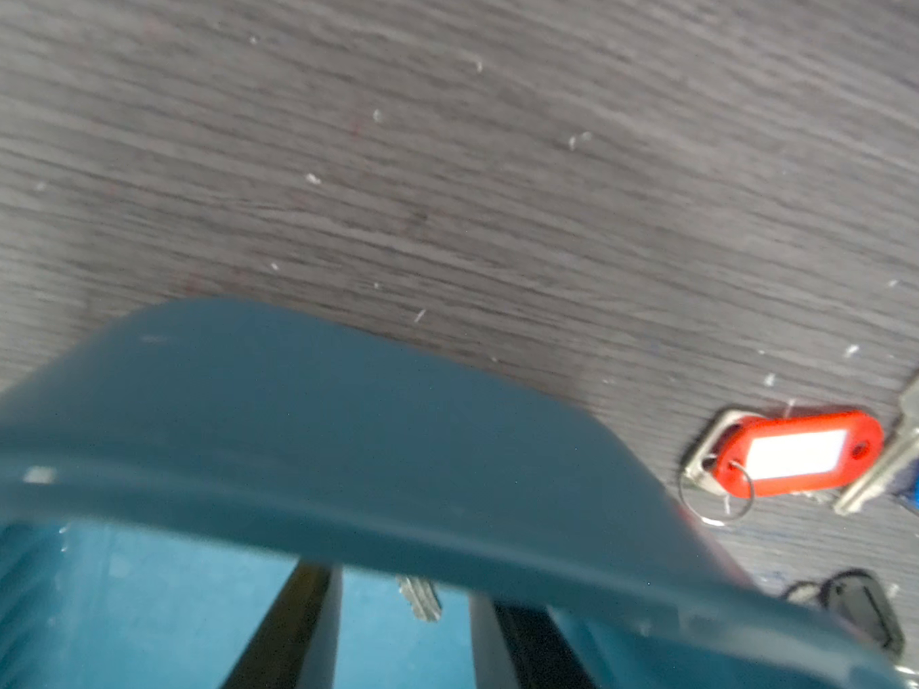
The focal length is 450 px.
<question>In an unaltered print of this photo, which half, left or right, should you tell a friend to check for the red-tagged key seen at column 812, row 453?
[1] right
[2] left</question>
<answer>1</answer>
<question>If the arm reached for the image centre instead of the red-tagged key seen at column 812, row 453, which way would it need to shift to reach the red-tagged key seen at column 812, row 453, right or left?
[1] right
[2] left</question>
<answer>1</answer>
